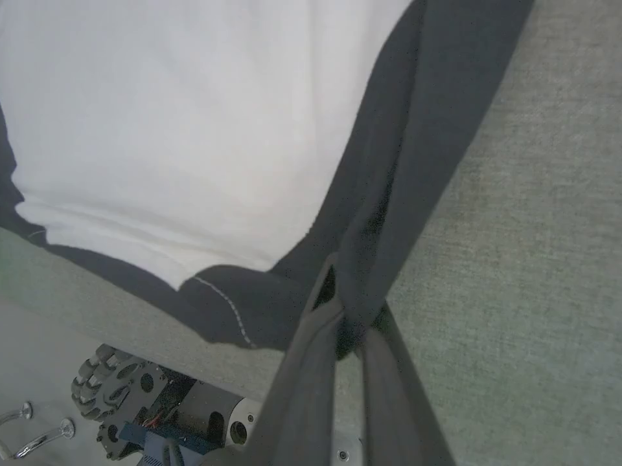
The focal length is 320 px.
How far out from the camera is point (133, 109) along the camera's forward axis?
0.491 feet

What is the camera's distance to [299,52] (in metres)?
0.116

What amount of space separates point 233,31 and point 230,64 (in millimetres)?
12

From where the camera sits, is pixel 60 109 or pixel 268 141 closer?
pixel 268 141

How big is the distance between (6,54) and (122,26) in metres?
0.084

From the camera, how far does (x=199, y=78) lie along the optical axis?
0.441ft

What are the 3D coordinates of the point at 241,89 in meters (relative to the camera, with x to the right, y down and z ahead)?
(-0.028, -0.057, 0.129)

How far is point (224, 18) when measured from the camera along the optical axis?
0.411 ft

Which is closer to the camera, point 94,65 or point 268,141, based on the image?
point 268,141

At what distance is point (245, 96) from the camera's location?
0.129 meters

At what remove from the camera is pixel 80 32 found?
15.5cm

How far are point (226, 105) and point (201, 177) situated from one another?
33mm

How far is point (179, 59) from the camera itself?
136 millimetres

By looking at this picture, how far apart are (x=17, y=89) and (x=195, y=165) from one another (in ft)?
0.406

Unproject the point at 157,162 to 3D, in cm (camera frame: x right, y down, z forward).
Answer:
(-6.9, -3.2, 14.8)

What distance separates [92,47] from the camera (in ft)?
0.503
